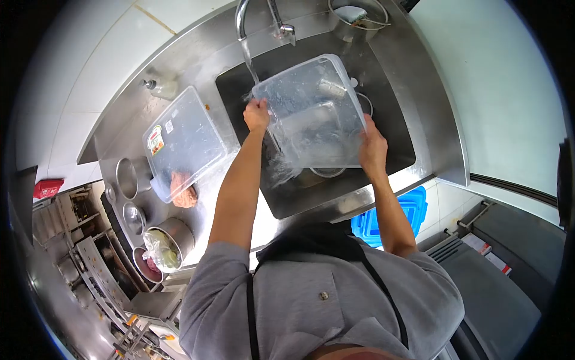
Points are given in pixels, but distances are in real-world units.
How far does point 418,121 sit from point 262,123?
501 millimetres

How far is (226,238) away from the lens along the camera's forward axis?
28.3 cm

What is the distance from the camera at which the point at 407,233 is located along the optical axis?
1.194 feet

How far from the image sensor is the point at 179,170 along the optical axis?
1.722 feet

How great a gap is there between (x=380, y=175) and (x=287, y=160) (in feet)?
1.044

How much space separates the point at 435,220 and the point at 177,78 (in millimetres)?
2319

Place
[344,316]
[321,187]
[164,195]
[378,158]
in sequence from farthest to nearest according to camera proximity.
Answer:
[321,187] > [164,195] > [378,158] > [344,316]

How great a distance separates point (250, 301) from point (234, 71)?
638 millimetres

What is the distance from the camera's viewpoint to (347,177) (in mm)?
840

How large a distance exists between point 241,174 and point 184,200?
11.94 inches

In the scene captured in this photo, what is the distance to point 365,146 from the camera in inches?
14.67

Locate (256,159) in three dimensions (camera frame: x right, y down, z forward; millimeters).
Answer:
(-73, -49, 432)

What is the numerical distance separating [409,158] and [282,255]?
67.7cm

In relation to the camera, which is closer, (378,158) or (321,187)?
(378,158)

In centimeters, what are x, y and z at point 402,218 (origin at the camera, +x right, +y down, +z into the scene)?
(27.3, 9.1, 37.1)

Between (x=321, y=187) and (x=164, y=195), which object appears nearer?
(x=164, y=195)

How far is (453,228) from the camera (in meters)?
1.334

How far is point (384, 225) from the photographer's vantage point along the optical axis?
38.8cm

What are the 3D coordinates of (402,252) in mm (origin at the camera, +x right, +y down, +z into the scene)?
(258, 162, 333)

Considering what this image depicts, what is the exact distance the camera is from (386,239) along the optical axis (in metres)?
0.384

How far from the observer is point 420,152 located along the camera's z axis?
0.495 metres

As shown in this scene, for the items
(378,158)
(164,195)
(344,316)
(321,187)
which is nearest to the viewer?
(344,316)
